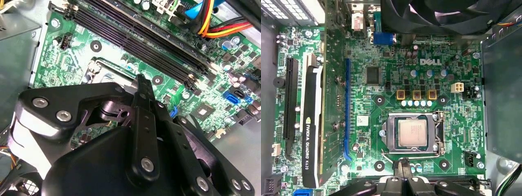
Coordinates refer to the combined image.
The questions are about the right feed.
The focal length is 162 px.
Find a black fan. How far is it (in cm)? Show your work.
Position in the image: (444, 16)
Opposite edges: (381, 17), (504, 17)
Span in the image = 504 − 381 = 123 px
True span ≈ 9.5 cm
Distance = focal length × true span ÷ span in the image = 162 × 9.5 ÷ 123 = 12.5 cm
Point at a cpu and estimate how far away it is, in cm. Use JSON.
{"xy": [412, 134], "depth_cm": 18.4}
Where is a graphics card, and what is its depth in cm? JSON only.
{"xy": [312, 135], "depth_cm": 11.5}
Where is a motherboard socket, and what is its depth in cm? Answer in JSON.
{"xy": [390, 141], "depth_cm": 18.4}
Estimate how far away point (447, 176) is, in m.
0.187
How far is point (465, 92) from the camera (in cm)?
19.0
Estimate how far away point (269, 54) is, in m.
0.181
